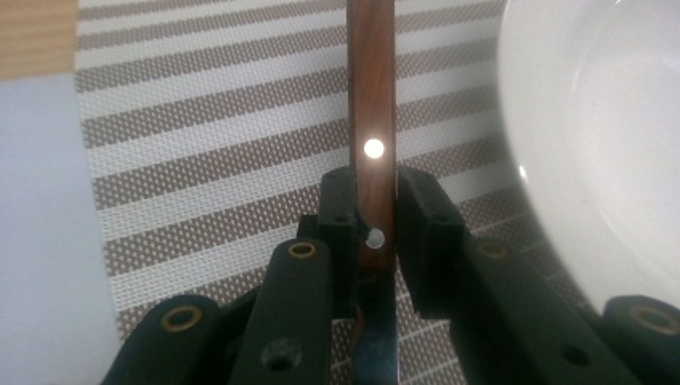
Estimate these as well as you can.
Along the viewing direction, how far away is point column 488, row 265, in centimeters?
6.8cm.
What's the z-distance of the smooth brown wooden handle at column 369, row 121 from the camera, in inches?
3.9in.
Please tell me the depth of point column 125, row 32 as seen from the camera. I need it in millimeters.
141mm.
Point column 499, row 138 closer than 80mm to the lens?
No.
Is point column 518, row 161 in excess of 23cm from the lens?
No.
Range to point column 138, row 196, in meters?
0.121m.
